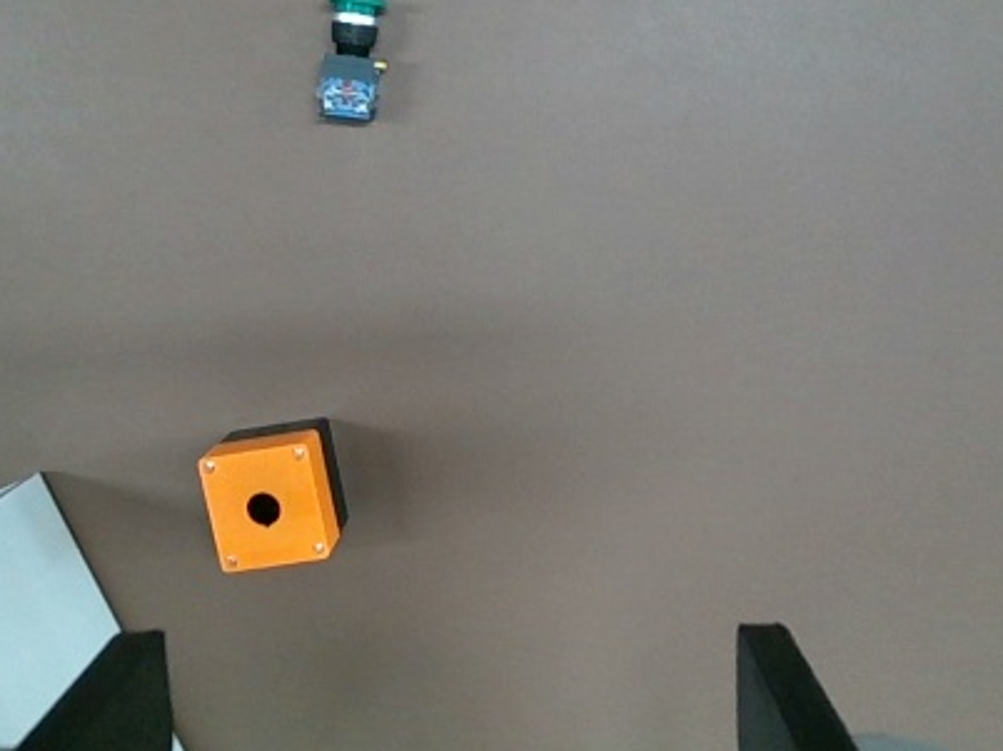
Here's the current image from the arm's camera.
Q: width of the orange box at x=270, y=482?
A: Around 8.5 cm.
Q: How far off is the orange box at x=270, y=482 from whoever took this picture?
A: Around 61.4 cm.
